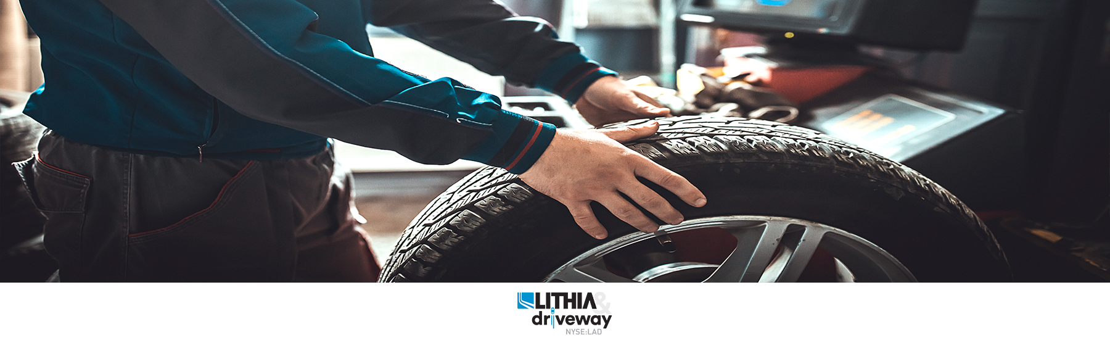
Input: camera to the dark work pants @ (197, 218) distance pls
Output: 29.6 in.
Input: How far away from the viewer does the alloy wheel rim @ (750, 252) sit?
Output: 27.6 in.
